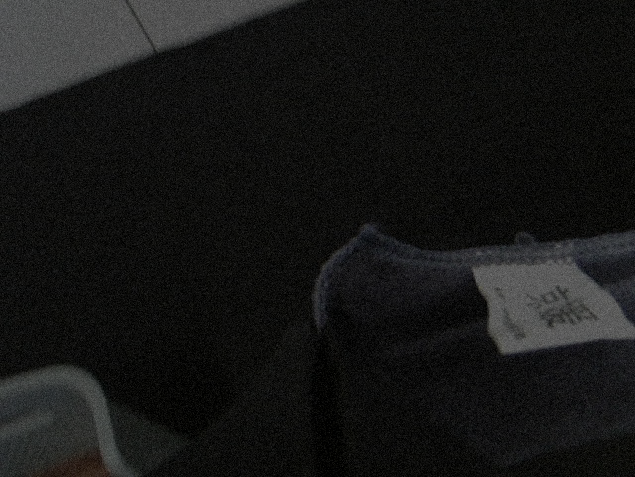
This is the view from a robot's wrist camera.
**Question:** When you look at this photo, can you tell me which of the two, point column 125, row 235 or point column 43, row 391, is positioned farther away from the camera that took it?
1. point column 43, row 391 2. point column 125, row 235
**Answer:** 2.

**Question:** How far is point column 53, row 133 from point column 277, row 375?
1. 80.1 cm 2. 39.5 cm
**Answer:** 1.

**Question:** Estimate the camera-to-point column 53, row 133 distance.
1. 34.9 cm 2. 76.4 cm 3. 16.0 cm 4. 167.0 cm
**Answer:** 2.

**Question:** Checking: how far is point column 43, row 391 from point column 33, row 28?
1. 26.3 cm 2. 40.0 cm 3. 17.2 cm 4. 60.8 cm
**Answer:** 4.

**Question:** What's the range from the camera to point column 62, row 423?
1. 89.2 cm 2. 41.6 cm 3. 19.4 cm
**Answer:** 2.

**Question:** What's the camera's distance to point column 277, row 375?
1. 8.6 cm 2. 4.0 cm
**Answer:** 1.

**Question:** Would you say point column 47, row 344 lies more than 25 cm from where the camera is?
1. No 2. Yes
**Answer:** 2.

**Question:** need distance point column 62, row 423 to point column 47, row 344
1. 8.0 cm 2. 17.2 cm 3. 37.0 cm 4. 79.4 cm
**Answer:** 2.

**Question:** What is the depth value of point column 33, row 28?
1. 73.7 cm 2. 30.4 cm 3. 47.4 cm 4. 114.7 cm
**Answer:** 1.

